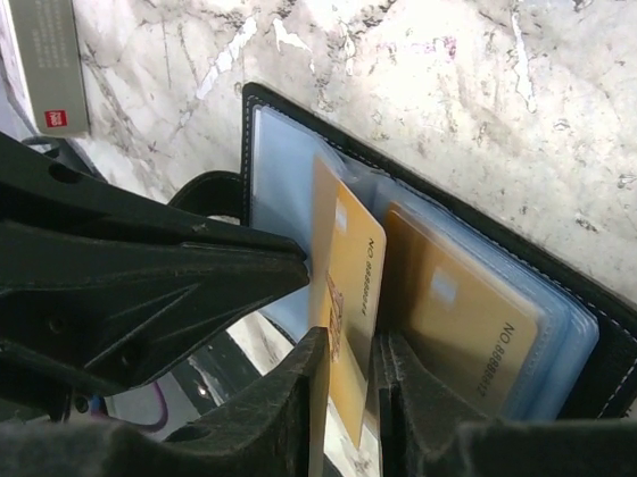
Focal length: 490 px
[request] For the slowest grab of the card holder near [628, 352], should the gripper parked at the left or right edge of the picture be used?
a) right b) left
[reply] b)
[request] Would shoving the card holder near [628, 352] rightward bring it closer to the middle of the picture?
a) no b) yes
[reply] a)
